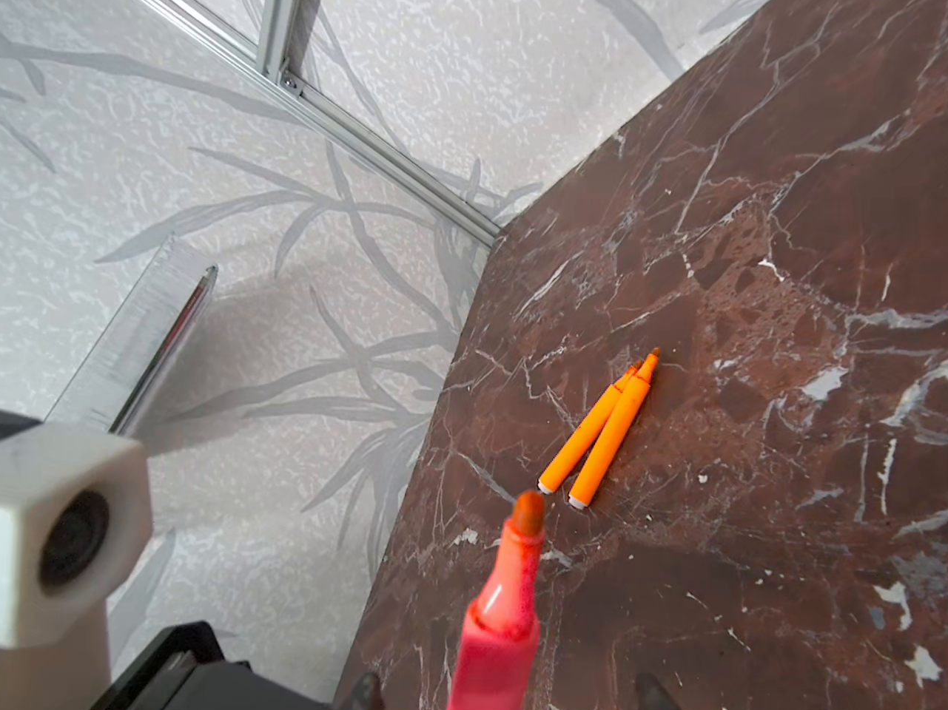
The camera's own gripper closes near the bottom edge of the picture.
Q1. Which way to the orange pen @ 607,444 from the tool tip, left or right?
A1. To bring the tool in line with the orange pen @ 607,444, nudge it right.

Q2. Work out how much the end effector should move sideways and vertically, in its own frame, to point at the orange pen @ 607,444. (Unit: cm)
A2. To line the gripper up with the orange pen @ 607,444 in its own frame, it should move 8.2 cm to the right and 9.4 cm down.

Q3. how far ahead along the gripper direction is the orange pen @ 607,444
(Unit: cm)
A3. To be level with the orange pen @ 607,444, the gripper must still advance 24.7 cm.

